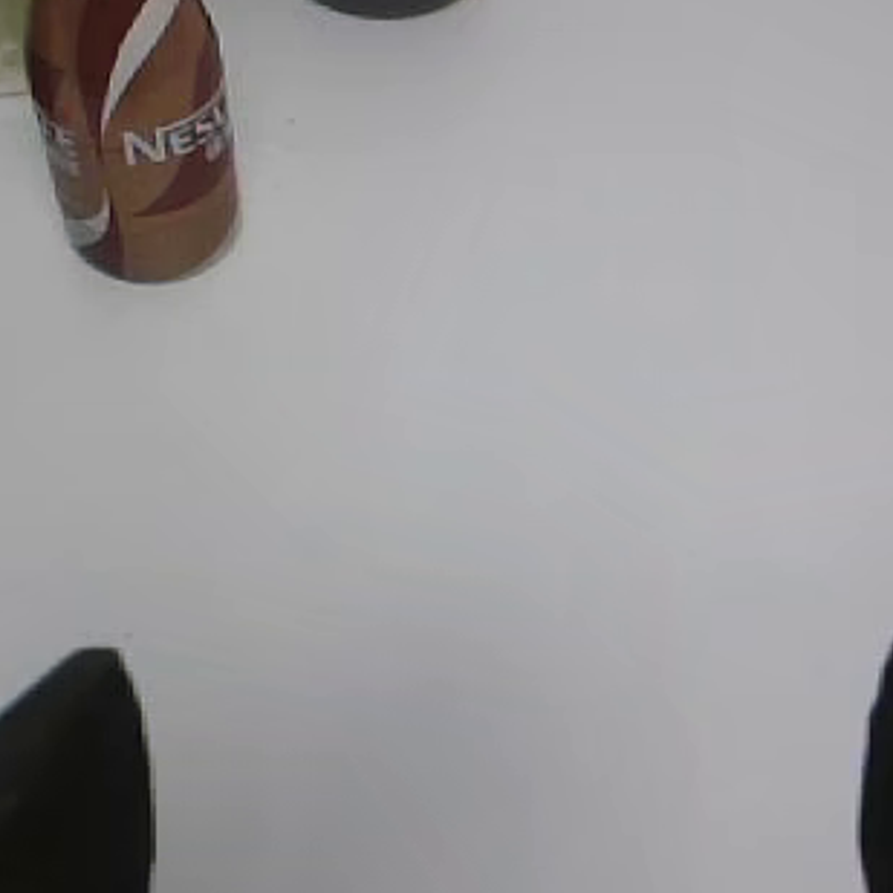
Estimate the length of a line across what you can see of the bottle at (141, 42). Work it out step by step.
Physical size ≈ 5.2 cm
Edge pixels: (26, 57), (215, 34)
Size in pixels = sqrt((215 - 26)^2 + (57 - 34)^2) = 190 px
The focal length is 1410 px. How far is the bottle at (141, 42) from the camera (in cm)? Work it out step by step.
Distance = focal length * physical size / size in pixels = 1410 * 5.2 / 190 = 38.6 cm
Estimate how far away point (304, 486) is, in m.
0.409
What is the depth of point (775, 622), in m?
0.393
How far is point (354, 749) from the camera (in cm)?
36.2
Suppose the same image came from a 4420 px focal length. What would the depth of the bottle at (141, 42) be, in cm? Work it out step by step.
Distance = focal length * physical size / size in pixels = 4420 * 5.2 / 190 = 121.0 cm
